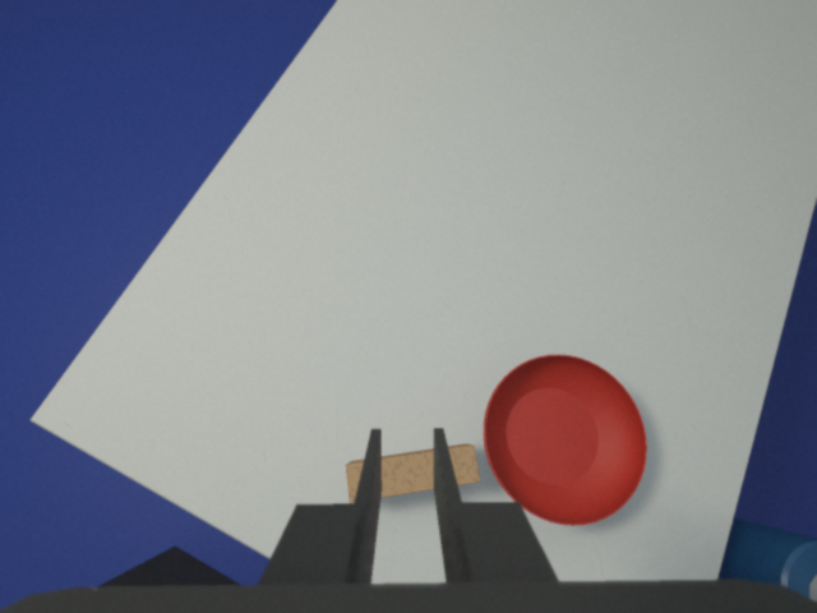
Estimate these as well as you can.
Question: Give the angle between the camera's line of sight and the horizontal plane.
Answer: about 74°

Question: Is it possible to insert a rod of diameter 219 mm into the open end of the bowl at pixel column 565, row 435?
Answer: nope

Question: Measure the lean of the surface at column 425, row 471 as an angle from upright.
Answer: about 90°

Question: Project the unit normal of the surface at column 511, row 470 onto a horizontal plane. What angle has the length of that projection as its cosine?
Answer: about 56°

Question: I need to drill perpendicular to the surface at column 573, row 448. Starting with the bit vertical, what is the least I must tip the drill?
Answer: about 0°

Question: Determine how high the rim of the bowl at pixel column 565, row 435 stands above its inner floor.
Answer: about 33 mm

